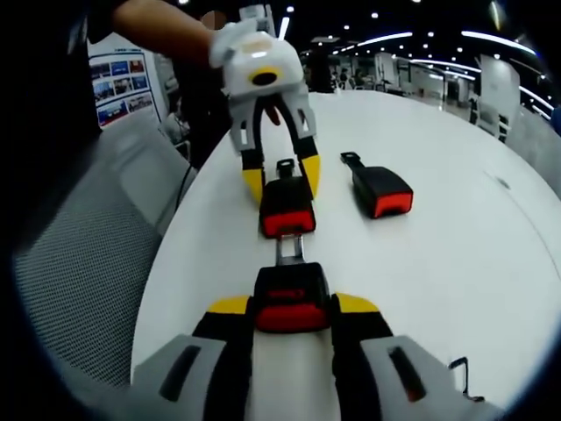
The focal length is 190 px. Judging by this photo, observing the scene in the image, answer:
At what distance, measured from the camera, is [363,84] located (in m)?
4.198

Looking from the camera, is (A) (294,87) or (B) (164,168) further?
(B) (164,168)

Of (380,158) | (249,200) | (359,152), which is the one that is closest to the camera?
(249,200)

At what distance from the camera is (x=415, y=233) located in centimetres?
15.0

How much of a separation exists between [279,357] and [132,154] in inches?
13.82

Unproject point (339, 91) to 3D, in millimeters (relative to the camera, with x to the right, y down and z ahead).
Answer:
(352, -833, 999)

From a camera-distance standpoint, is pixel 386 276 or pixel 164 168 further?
pixel 164 168

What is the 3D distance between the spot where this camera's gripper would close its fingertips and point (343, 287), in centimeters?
4.0

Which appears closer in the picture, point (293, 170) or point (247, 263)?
point (247, 263)

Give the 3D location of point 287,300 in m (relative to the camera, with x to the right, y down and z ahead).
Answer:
(0.001, 0.052, 0.106)

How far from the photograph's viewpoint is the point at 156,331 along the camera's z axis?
113 mm

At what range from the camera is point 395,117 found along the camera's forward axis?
0.471 m

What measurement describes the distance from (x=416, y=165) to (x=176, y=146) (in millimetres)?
2012

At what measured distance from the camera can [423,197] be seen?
18.3 centimetres

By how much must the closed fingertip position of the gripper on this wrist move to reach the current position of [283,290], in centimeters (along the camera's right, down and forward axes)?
(-0.6, -1.5, -1.5)

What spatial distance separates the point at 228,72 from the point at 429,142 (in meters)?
0.424

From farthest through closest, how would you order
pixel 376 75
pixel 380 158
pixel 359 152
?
pixel 376 75 → pixel 359 152 → pixel 380 158

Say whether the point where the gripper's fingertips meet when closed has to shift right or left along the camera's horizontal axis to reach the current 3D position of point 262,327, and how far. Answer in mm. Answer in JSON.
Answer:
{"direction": "left", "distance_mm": 20}

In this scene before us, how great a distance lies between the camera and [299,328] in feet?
0.333

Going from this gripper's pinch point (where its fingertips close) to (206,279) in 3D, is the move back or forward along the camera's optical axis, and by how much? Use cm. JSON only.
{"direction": "forward", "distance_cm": 2.8}

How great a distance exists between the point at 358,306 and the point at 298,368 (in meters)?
0.059

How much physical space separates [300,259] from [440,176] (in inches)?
9.96

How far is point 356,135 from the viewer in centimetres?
36.0

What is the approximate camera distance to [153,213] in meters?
0.255

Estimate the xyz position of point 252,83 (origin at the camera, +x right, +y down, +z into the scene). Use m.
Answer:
(-0.031, -0.119, 0.133)

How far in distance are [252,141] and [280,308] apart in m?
0.162

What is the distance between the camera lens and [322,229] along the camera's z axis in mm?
177
